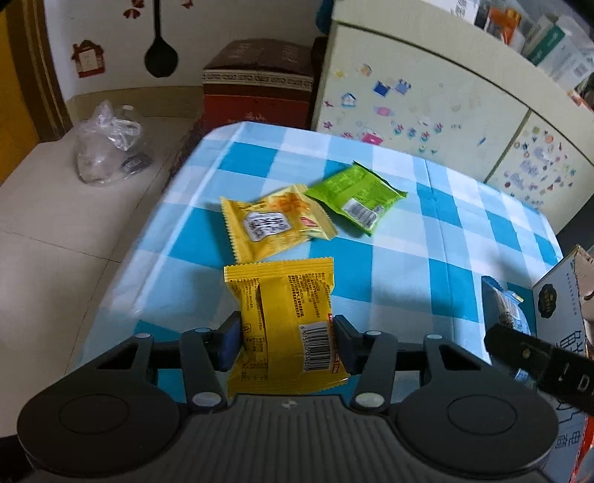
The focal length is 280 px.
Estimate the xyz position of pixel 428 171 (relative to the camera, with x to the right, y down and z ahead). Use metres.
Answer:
(0.180, -0.108, 0.313)

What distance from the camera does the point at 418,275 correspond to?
0.222 metres

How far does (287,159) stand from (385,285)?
0.556 ft

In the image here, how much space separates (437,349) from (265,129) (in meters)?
0.315

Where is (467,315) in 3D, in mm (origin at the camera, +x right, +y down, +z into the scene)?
(157, 54, 204)

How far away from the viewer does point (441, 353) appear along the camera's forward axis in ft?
0.270

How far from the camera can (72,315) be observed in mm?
421

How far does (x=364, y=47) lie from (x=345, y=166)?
0.141 m

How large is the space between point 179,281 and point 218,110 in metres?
0.422

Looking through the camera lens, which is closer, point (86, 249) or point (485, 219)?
point (485, 219)

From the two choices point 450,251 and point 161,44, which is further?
point 161,44

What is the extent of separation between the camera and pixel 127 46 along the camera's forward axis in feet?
1.926

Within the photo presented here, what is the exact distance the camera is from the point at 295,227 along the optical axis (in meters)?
0.211

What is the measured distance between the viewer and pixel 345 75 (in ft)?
0.850

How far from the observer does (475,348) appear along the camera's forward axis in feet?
0.610

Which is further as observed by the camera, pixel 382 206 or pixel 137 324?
pixel 382 206

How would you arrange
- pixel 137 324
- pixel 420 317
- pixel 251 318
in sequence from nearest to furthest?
1. pixel 251 318
2. pixel 137 324
3. pixel 420 317

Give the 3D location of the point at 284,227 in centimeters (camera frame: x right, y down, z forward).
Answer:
(-0.3, -2.1, 21.1)

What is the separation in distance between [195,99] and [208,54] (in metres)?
0.171

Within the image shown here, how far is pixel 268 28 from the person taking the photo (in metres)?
0.563

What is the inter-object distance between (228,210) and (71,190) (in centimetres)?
69.7

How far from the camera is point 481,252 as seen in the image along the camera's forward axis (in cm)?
24.9

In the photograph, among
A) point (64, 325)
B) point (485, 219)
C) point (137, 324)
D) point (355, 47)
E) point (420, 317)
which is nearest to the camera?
point (137, 324)
